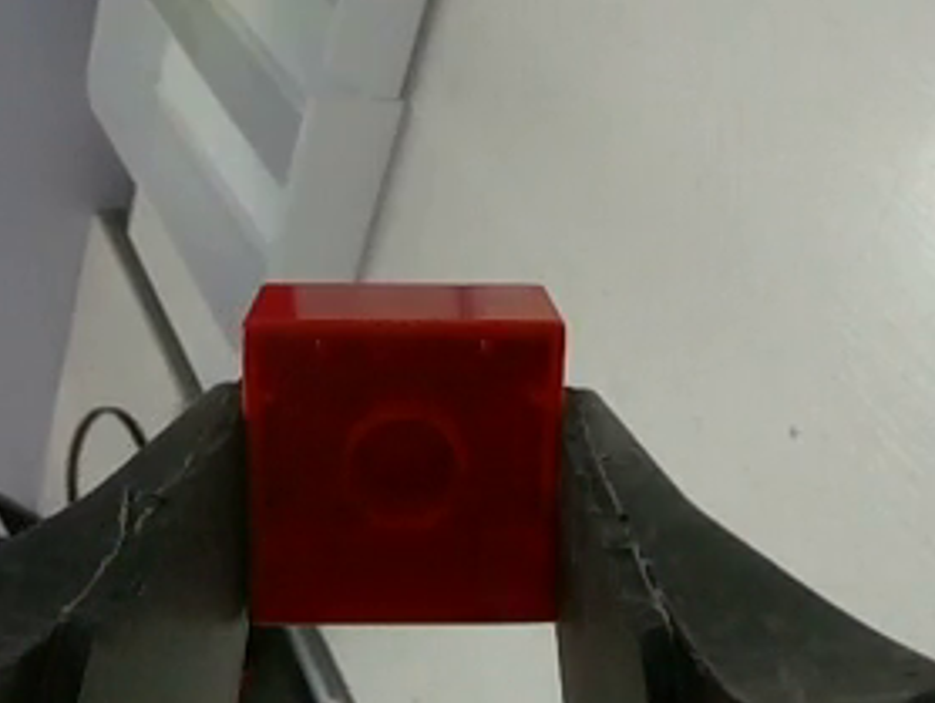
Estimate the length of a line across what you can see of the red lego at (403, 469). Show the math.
Physical size ≈ 3.4 cm
Edge pixels: (403, 287), (403, 623)
Apparent size = 623 - 287 = 336 px
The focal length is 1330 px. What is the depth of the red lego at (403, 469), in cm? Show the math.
Distance from the camera = focal length * physical size / apparent size = 1330 * 3.4 / 336 = 13.5 cm
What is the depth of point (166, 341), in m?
0.779
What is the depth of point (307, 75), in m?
0.601
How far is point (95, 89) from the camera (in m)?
0.751
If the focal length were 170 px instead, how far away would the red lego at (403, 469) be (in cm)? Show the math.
Distance from the camera = focal length * physical size / apparent size = 170 * 3.4 / 336 = 1.7 cm
